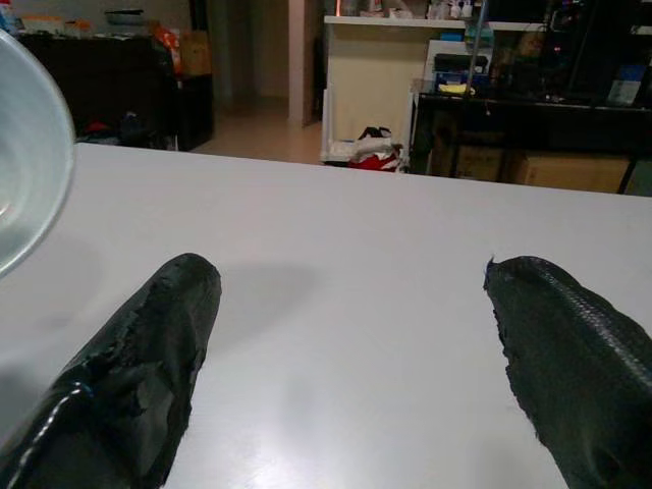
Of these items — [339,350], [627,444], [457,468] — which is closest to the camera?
[627,444]

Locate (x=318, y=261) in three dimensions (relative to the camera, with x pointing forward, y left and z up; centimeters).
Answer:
(40.0, 0.7, -2.2)

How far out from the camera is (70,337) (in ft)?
0.985

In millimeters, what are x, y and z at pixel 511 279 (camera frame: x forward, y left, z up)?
(88, -40, -9)

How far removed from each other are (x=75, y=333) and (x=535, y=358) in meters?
0.322

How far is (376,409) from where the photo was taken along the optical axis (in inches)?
9.72

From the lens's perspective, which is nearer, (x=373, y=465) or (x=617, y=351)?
(x=617, y=351)

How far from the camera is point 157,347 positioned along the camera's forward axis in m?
0.070

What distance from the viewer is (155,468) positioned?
0.224ft

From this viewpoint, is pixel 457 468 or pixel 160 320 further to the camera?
pixel 457 468

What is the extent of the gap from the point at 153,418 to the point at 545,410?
0.236 ft

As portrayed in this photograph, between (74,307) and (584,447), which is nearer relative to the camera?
(584,447)

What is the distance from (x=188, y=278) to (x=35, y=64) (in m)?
0.198

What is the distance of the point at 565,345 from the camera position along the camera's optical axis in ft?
0.234

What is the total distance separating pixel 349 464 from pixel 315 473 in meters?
0.019

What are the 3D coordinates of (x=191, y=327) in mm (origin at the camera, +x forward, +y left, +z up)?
(82, 27, -18)

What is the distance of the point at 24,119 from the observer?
221mm

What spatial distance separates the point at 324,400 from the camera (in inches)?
9.91

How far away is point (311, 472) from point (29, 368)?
0.204 metres

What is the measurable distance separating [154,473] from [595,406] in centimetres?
7.2

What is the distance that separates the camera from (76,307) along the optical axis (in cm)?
32.9

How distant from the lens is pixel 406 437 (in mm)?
231

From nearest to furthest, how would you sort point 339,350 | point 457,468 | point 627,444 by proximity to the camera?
point 627,444, point 457,468, point 339,350
